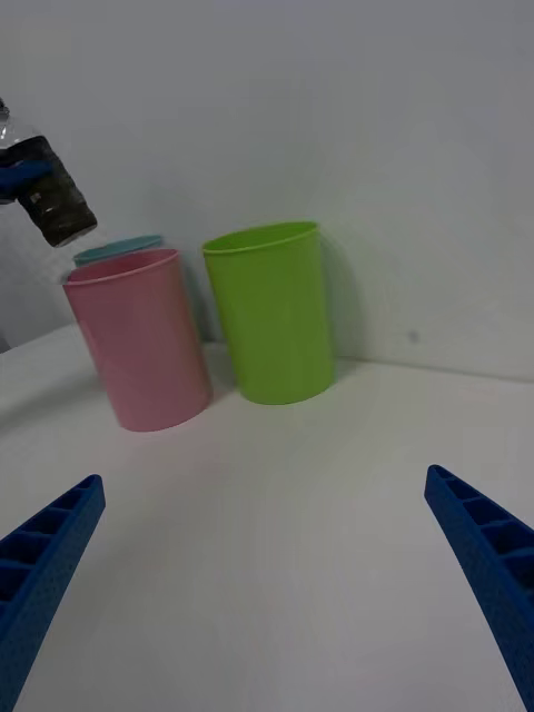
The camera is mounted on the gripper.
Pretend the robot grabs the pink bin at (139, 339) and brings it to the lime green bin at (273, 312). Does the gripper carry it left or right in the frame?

right

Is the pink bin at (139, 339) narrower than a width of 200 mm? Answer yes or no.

yes

